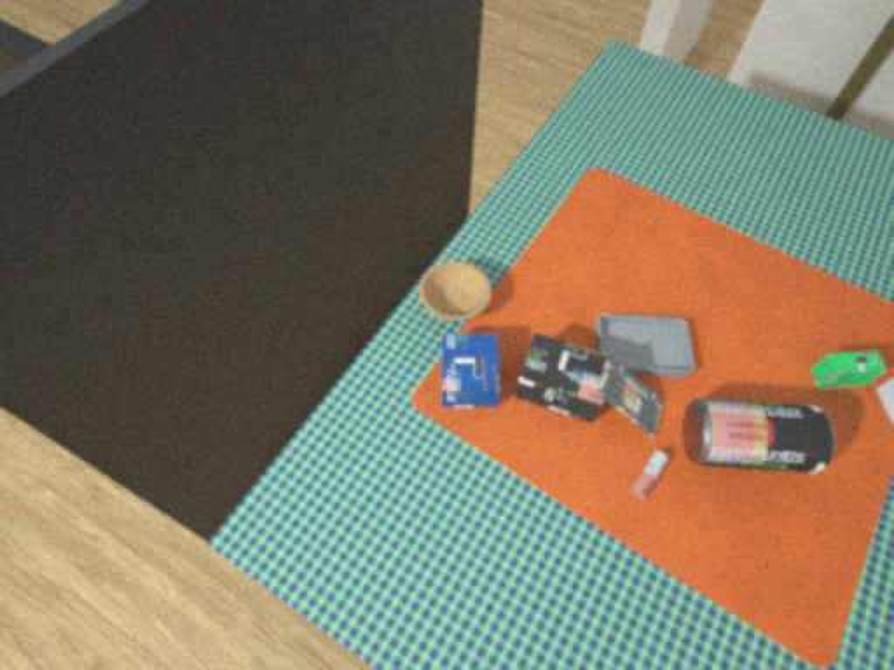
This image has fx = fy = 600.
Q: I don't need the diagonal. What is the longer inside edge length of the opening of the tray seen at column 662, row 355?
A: 9.7 centimetres
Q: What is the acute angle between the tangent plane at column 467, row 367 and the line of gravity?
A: 90°
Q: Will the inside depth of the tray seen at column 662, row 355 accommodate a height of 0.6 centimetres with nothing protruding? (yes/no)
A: Yes
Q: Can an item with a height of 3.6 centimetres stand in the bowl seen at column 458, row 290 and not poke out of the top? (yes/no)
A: No
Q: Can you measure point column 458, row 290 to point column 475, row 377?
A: 13.5 centimetres
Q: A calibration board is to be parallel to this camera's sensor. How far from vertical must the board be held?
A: 59°
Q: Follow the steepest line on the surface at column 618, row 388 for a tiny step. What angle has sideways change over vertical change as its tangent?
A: 53°
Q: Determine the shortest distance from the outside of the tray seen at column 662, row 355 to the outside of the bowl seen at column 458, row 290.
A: 12.5 centimetres
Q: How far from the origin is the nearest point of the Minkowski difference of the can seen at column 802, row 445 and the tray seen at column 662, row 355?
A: 4.5 centimetres
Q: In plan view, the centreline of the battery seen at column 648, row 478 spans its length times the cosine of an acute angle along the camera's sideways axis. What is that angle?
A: 51°
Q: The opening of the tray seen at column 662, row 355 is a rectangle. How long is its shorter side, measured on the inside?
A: 6.5 centimetres
